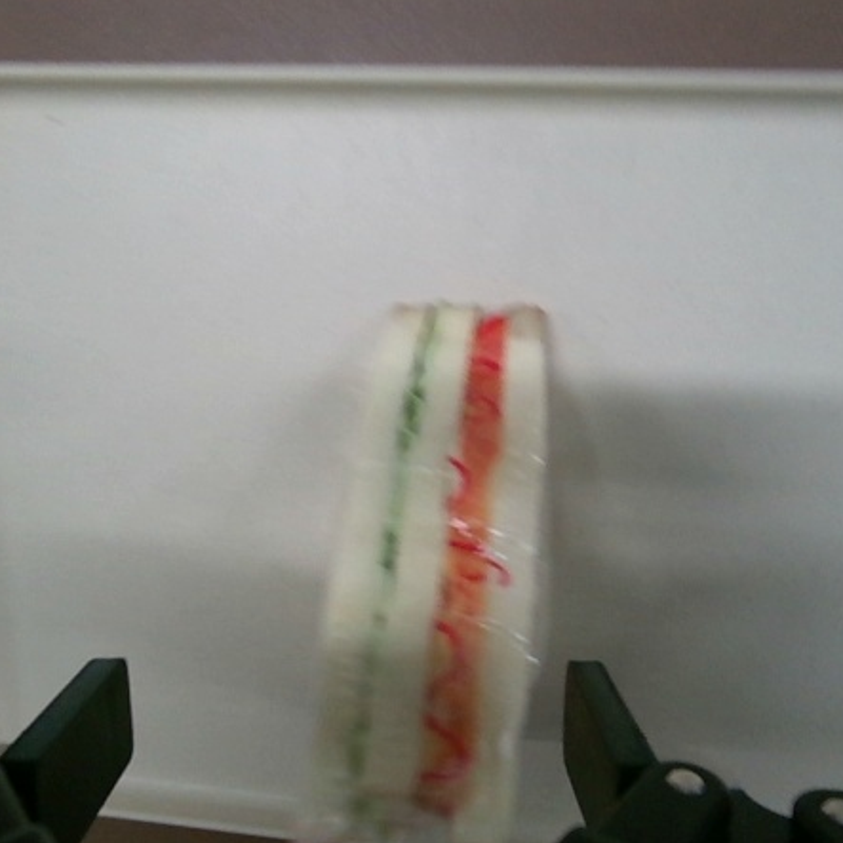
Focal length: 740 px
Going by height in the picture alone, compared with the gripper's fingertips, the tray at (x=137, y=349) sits higher.
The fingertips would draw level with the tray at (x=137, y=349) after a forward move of 95 mm.
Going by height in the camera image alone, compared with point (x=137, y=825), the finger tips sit higher.
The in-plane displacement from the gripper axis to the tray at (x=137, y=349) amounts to 77 mm left and 66 mm up.
